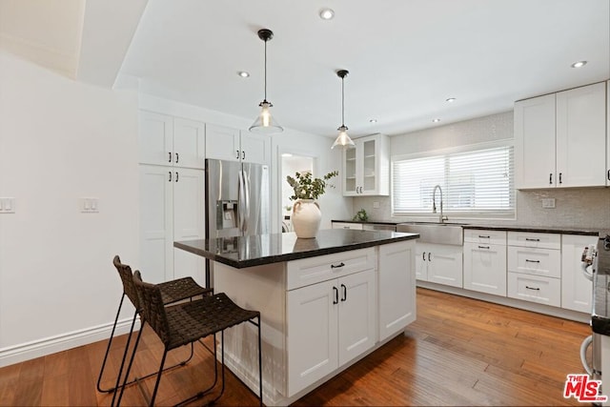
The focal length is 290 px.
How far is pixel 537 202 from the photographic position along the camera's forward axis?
11.7 feet

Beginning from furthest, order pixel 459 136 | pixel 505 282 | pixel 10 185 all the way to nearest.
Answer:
1. pixel 459 136
2. pixel 505 282
3. pixel 10 185

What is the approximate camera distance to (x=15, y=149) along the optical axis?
222 centimetres

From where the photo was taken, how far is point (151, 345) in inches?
95.5

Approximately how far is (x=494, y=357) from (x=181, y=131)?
3788 mm

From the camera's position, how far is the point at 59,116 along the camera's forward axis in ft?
7.88

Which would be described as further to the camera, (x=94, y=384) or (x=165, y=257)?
(x=165, y=257)

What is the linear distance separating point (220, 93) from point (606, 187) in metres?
4.20

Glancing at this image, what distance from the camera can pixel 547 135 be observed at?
10.6 ft

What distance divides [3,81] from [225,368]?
270 cm

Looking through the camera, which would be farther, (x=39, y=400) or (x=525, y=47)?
(x=525, y=47)

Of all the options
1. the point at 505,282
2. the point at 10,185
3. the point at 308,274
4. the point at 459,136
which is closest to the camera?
the point at 308,274

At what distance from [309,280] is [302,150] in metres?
3.42

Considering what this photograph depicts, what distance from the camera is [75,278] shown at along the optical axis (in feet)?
8.08

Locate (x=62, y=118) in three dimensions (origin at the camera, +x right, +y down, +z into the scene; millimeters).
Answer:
(-2011, -703, 2416)

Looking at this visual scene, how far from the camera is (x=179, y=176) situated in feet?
11.4

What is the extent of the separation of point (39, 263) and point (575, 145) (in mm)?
5096

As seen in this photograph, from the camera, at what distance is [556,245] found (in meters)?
3.00

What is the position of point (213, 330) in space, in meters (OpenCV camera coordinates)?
(-0.44, 0.61, 1.40)

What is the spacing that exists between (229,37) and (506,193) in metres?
3.79

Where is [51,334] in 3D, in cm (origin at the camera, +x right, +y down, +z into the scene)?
(-203, 105, 234)

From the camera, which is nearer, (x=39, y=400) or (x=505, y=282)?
(x=39, y=400)

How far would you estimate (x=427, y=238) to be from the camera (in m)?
3.94
